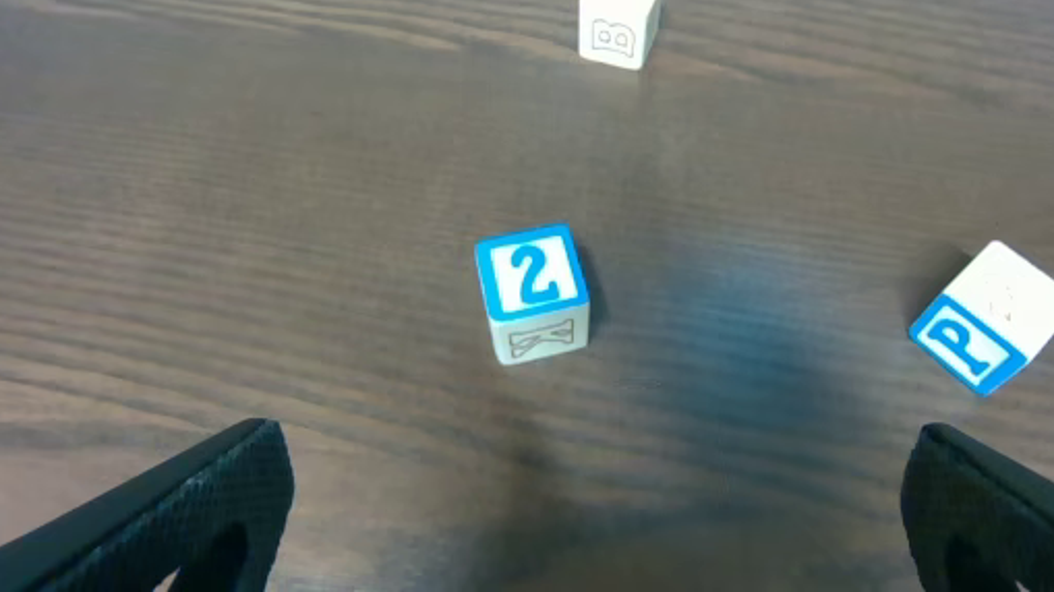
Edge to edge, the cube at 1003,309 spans 4cm.
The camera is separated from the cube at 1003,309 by 20cm.
